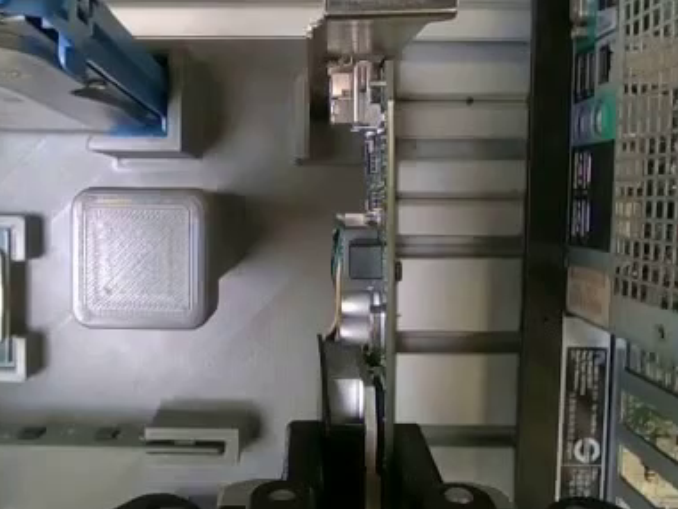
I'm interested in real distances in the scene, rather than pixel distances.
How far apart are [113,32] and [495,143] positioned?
0.546 ft

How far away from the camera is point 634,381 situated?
0.253 metres

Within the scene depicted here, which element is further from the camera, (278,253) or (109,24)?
(278,253)

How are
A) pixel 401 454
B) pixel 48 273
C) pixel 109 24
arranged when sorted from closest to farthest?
pixel 401 454 < pixel 109 24 < pixel 48 273

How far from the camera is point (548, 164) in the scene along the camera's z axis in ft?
0.877

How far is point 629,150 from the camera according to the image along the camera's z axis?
0.725 ft

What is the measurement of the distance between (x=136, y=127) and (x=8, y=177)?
0.070m

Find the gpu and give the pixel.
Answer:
(369, 244)

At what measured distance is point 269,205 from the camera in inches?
10.96

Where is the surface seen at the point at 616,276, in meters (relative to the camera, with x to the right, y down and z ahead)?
(0.088, 0.007, 0.228)

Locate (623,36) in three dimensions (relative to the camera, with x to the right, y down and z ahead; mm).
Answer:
(90, -69, 224)

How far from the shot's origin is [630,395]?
257 millimetres

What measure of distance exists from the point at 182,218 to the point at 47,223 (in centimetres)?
15.9

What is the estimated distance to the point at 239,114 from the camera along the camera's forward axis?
276 mm

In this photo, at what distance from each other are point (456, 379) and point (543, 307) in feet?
0.157

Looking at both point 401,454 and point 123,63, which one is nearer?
point 401,454

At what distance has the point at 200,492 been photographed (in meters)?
0.284

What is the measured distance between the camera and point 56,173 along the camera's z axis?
27.2 cm
